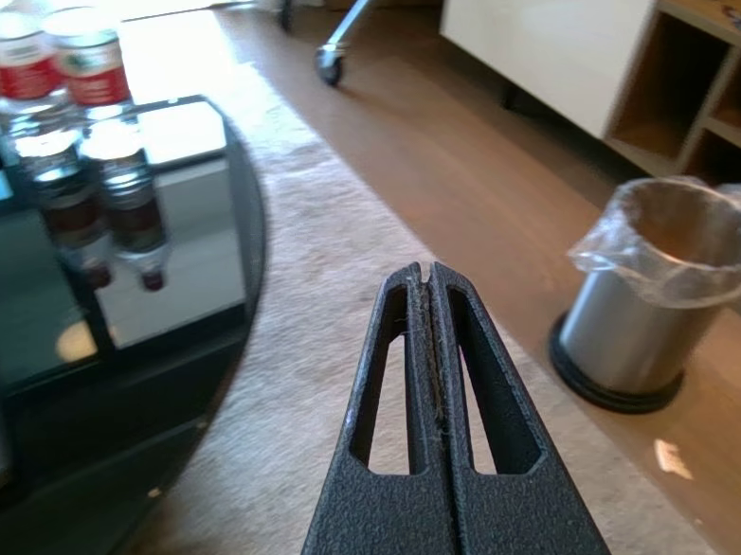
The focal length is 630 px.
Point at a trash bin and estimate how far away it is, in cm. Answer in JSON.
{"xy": [685, 274], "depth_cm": 76.1}
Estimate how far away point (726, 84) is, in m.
1.061
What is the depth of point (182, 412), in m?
0.408
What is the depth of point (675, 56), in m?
1.226
